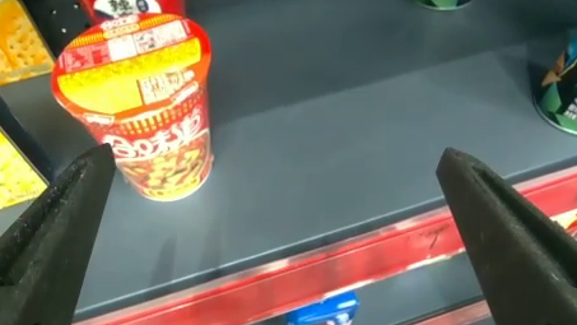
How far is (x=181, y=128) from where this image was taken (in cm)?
24.6

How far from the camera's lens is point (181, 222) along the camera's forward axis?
293 mm

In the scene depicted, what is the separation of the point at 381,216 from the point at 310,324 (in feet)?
1.015

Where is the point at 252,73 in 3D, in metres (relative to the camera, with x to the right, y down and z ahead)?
(-0.034, -0.080, 0.387)

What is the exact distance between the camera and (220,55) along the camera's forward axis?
401 mm

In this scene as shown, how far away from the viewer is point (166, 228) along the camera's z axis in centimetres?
28.9

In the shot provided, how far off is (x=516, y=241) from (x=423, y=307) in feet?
2.100

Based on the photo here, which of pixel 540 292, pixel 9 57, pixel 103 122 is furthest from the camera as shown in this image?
pixel 9 57

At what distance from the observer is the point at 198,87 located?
23.0 cm

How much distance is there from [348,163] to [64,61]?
0.679 feet

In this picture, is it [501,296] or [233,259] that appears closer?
[501,296]

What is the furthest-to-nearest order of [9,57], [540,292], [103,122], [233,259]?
[9,57], [233,259], [103,122], [540,292]

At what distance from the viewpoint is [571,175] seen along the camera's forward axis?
33.6cm

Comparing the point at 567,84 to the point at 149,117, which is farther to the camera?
the point at 567,84

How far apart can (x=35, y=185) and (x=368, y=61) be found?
29.8 cm

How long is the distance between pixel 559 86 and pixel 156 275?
0.325 metres

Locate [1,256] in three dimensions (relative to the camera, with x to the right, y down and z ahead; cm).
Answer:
(-5.5, 1.8, 7.4)

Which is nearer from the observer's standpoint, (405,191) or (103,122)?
(103,122)

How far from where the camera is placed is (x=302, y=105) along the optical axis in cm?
36.4

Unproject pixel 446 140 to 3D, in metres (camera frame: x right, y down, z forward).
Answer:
(0.121, -0.016, 0.346)

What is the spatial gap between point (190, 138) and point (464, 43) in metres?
0.288

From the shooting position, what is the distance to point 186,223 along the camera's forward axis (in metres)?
0.292

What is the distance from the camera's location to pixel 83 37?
0.834 ft
